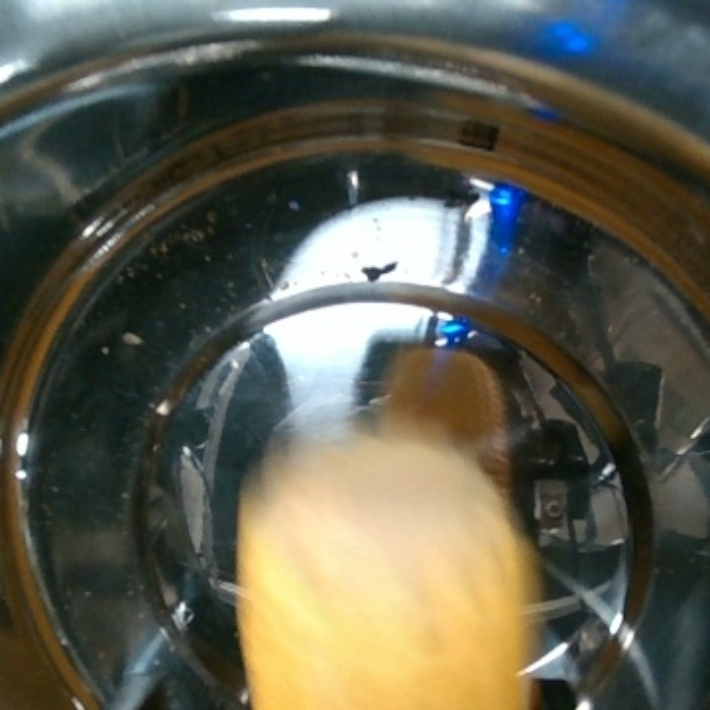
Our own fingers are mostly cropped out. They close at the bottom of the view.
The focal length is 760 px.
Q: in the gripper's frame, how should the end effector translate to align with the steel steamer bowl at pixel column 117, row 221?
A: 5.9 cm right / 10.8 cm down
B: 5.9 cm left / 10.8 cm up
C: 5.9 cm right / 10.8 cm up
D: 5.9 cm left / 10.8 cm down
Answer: B
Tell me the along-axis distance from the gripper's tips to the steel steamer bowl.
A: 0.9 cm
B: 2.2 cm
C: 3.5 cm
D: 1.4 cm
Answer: C
